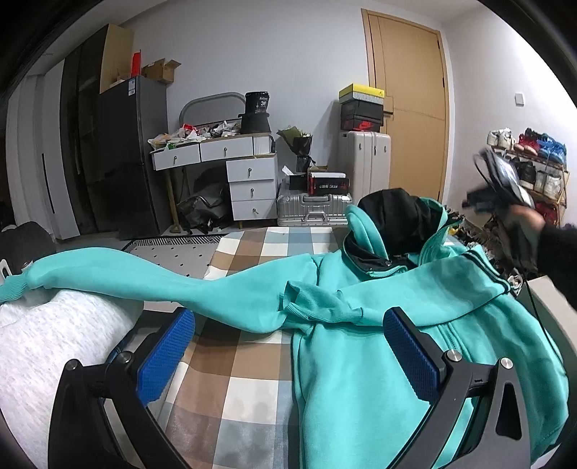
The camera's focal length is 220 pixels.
The photo places the surface at x=451, y=122 at a depth of 4.6 feet.
The camera is separated from the surface at x=285, y=171 by 4.7 feet.
Going straight from the surface at x=451, y=122 to the surface at x=410, y=170 covers 2.3 feet.
Out of the surface at x=322, y=322 and the surface at x=296, y=80, closest to the camera is the surface at x=322, y=322.
The distance between the camera and the surface at x=271, y=354 comes out to 0.8 feet.
The depth at the surface at x=416, y=312 is 0.9 feet.
The surface at x=410, y=170 appears at a camera distance of 5.5 feet.
The 3D distance between the surface at x=271, y=354 and the surface at x=285, y=171 comes to 4.4 feet.
